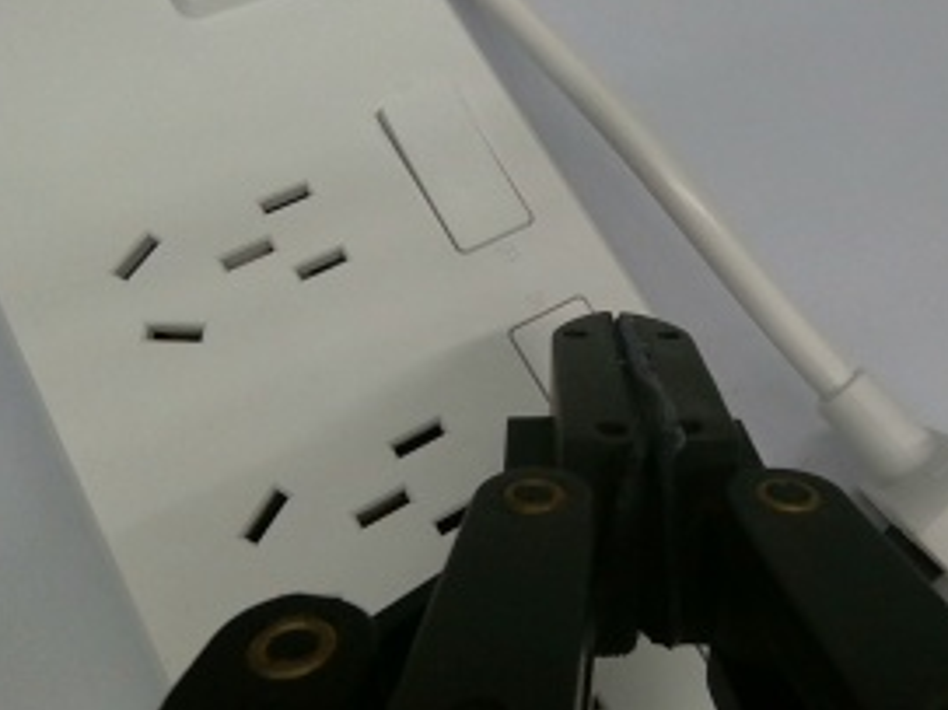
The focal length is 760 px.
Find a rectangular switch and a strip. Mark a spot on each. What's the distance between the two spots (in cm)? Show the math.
Rectangular switch: at (453, 176), depth ≈ 12.5 cm
Strip: at (82, 166), depth ≈ 11.6 cm
Difference in the image plane ≈ 5.6 cm
Depth difference = 12.5 − 11.6 = 0.9 cm
Total distance = √(difference in the image plane² + depth difference²) = √(5.6² + 0.9²) = 5.7 cm
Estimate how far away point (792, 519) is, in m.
0.070
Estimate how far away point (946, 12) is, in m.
0.189
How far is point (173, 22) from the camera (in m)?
0.126
